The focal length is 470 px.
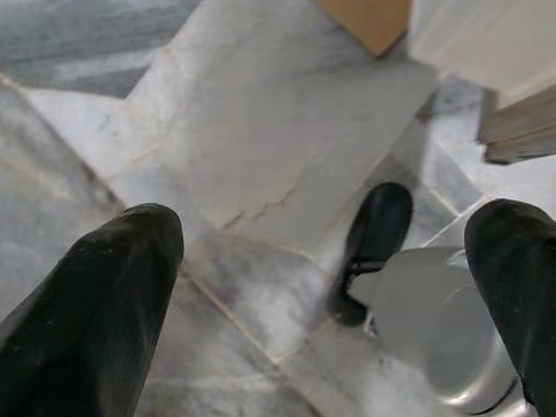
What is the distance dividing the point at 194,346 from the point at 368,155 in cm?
35.7

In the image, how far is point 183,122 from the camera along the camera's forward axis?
2.138 ft

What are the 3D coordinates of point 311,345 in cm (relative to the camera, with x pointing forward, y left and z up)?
(64.3, -4.5, -18.8)

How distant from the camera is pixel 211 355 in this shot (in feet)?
2.151

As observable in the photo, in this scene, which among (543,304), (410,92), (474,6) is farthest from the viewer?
(410,92)

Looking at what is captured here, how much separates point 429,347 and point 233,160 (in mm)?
436

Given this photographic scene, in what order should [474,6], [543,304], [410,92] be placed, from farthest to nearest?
[410,92]
[474,6]
[543,304]

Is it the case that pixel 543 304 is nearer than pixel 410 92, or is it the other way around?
pixel 543 304

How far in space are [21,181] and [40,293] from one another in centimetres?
67.8

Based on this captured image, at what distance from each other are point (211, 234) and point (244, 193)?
7.4 centimetres

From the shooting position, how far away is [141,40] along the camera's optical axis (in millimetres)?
649

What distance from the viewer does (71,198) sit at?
65.2 cm

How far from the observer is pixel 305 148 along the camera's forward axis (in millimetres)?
635

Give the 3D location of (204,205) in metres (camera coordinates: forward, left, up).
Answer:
(0.657, 0.103, 0.004)

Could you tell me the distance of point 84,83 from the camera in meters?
0.657

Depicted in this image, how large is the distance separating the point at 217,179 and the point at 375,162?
0.716 feet

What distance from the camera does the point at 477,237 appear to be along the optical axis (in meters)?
0.098

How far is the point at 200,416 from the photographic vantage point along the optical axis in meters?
0.660

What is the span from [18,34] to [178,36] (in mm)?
228

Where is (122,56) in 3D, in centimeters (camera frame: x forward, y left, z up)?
(64.7, 21.5, 20.9)

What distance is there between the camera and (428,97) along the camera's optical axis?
0.616 meters

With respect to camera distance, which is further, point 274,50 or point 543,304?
point 274,50
